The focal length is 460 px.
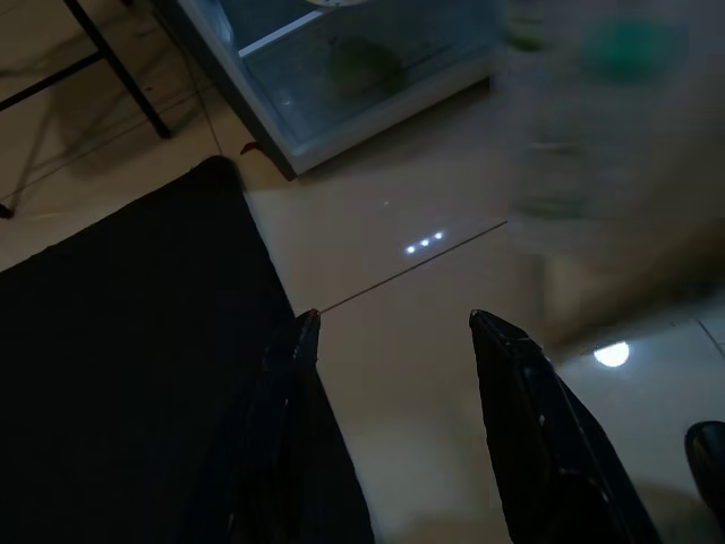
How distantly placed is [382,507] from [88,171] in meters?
0.705

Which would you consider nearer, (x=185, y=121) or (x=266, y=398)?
(x=266, y=398)

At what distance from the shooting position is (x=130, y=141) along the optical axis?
2.522 ft

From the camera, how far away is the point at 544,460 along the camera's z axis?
6.8 cm

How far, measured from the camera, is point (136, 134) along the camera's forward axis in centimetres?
76.9

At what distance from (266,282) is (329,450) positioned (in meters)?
0.235

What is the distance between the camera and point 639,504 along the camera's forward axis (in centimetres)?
6.1

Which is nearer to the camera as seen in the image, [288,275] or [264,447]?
[264,447]

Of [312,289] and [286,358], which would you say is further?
[312,289]

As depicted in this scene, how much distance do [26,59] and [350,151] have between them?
2.264 feet

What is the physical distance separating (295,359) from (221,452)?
0.069ft

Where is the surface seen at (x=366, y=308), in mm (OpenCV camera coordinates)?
(9, 47, 604)

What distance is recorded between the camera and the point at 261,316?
2.035 ft

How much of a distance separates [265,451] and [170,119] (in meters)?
0.810

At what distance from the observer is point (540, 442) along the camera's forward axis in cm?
6.9

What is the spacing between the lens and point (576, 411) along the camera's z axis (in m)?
0.072

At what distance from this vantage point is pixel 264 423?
6.9cm

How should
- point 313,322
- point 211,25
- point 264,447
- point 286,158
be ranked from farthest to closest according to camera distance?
point 286,158 > point 211,25 > point 313,322 > point 264,447

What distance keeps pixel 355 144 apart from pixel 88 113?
0.508 m

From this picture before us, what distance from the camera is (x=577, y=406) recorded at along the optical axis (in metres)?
0.073

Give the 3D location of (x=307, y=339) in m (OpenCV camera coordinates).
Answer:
(-0.010, 0.013, 0.092)

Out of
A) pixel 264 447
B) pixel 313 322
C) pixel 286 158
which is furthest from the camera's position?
pixel 286 158

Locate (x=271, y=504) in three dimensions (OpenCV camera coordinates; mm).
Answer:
(-13, 33, 65)
